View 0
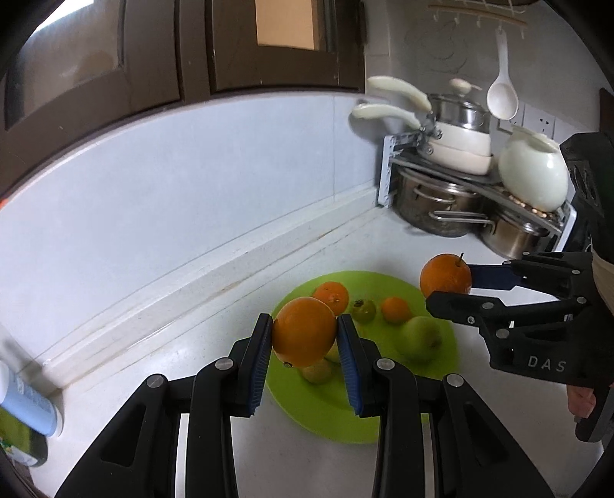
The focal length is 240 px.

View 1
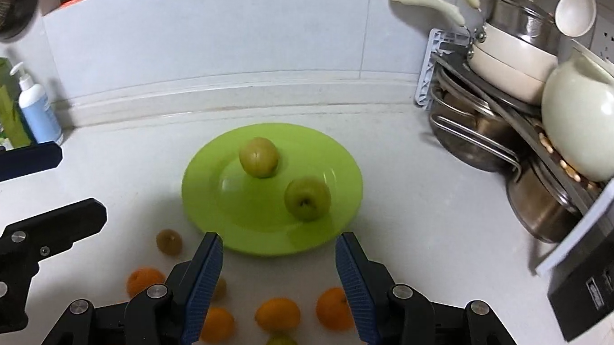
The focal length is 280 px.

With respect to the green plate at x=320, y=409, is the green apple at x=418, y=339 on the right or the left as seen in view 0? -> Right
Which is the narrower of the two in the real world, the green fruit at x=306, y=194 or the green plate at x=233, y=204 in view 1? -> The green fruit
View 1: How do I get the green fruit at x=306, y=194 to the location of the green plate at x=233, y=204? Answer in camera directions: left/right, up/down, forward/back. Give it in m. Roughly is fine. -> 0.08m to the left, then 0.02m down, then 0.04m forward
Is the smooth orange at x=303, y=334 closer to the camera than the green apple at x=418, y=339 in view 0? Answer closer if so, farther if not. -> Closer
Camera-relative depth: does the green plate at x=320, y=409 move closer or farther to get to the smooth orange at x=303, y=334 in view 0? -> Closer
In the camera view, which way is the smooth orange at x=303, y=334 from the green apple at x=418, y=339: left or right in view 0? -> Left
